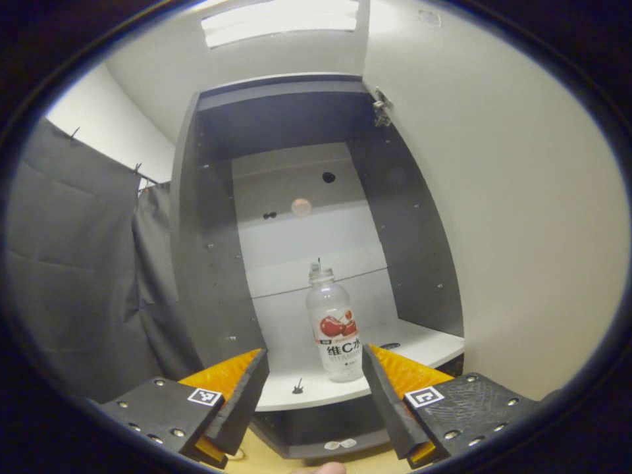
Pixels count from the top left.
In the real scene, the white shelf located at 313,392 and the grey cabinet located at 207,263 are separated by 28.7 centimetres, point to point.
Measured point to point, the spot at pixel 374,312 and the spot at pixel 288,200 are 42.2 centimetres apart.
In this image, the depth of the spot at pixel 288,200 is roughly 56.5 centimetres.
